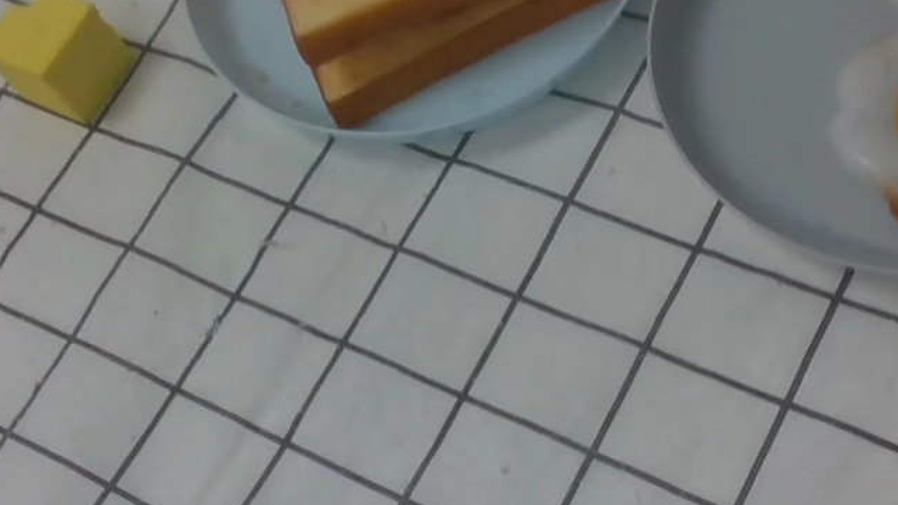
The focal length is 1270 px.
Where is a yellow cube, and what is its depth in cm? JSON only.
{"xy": [61, 55], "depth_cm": 48.4}
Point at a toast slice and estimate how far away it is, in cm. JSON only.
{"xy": [379, 73], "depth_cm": 46.5}
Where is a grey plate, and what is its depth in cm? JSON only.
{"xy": [772, 3], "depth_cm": 45.7}
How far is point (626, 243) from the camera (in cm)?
43.5
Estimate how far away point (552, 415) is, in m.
0.41
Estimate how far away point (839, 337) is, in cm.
40.4
